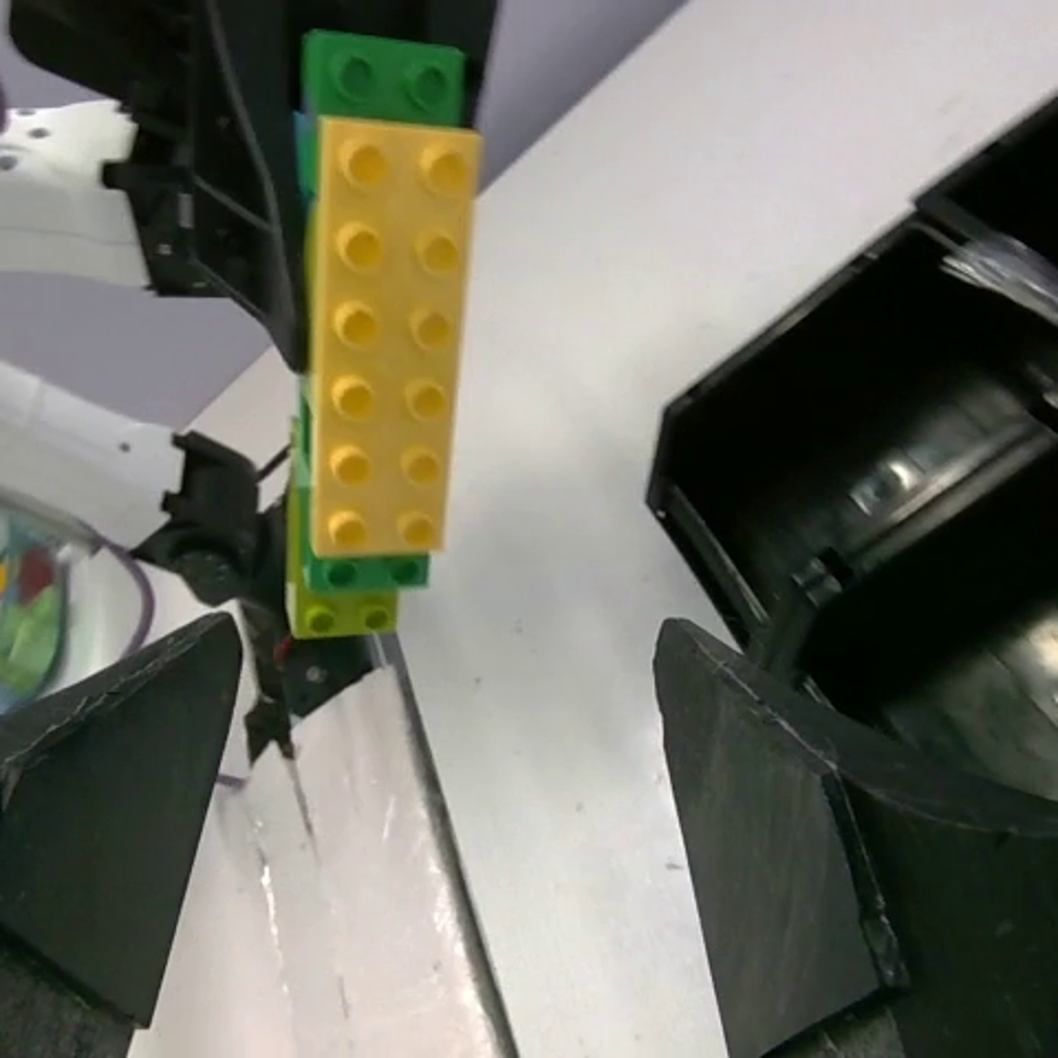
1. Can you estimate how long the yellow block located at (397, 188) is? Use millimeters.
91 millimeters
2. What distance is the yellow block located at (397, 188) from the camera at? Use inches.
6.8 inches
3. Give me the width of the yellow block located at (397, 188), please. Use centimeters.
3.1 centimeters
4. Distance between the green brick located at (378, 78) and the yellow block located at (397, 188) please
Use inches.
1.1 inches
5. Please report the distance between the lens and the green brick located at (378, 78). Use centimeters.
18.0 centimeters
